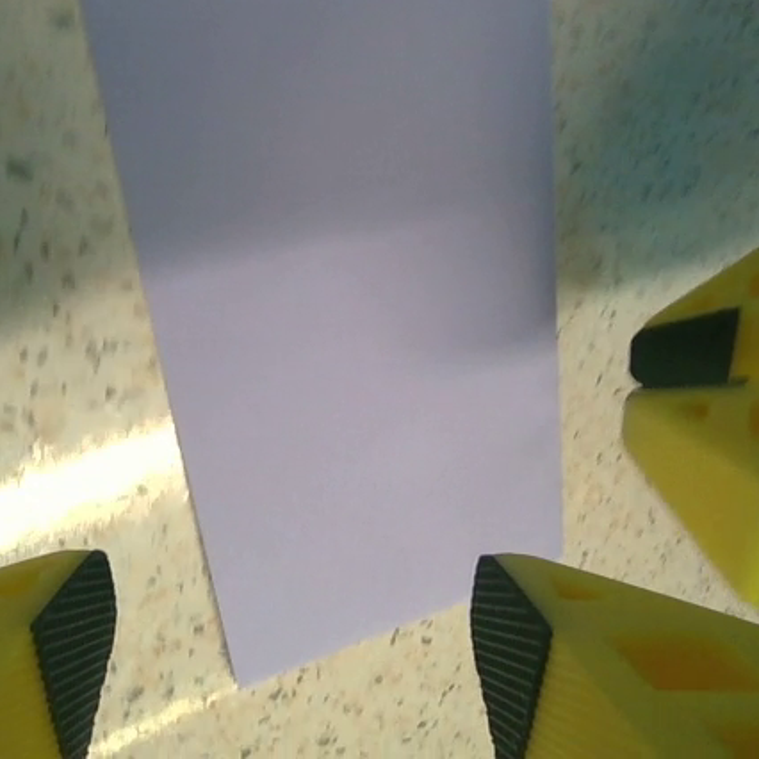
I need the offset from my fingertips to the paper at column 326, row 73 along my own left/right, up/down and forward/back axes.
6 mm right, 56 mm up and 80 mm forward to reach the paper at column 326, row 73.
